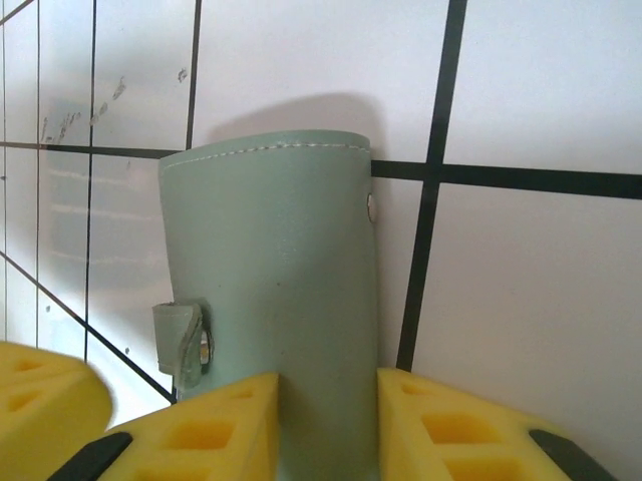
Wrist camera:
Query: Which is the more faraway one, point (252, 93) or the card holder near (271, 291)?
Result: point (252, 93)
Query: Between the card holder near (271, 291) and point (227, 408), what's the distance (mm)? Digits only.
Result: 26
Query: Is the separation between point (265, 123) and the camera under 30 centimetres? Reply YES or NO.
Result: YES
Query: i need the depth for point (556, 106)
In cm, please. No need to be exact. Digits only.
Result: 7
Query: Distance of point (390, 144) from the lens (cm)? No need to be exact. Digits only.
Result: 9
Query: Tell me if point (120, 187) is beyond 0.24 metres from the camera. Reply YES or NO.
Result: NO
